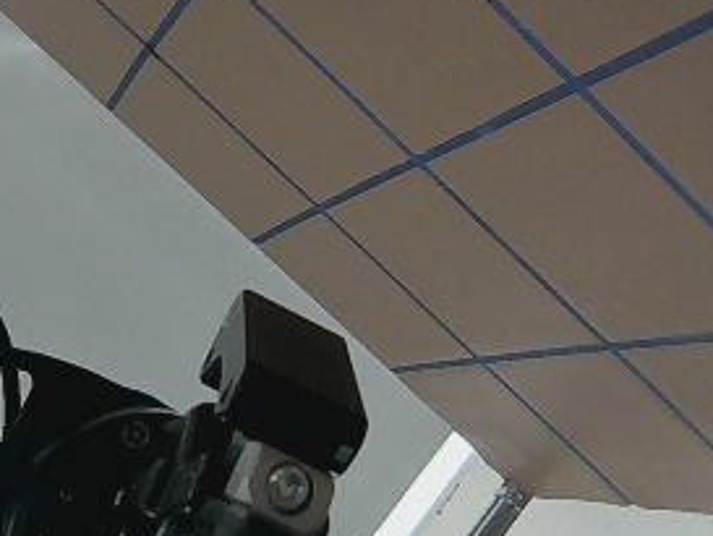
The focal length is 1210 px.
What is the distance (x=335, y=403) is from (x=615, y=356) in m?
0.828

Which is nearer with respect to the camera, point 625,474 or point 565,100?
point 565,100

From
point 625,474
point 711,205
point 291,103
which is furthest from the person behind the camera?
point 625,474

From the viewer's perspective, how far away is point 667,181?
2.775 ft

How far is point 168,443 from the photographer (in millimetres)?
336

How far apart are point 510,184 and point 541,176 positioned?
4.1 cm

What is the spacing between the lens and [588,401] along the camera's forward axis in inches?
47.11

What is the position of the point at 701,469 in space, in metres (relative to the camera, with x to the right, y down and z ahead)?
(0.313, 0.186, 1.157)

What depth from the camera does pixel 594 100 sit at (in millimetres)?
823

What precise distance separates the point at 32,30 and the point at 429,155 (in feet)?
1.876

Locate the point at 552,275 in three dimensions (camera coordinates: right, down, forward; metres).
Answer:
(0.162, 0.008, 1.053)

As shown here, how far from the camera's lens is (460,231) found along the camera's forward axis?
1091 mm

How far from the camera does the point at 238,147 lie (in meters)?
1.257

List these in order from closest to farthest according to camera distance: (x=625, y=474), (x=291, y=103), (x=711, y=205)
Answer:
(x=711, y=205) < (x=291, y=103) < (x=625, y=474)

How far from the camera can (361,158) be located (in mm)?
1103

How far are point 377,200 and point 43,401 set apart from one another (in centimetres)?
81.7

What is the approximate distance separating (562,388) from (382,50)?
0.430 metres

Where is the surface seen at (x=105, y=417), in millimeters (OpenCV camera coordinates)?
(-71, 43, 341)

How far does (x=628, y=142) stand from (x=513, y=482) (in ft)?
2.542

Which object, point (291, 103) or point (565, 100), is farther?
point (291, 103)

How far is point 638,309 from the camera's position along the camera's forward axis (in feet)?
3.299

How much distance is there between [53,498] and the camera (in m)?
0.337
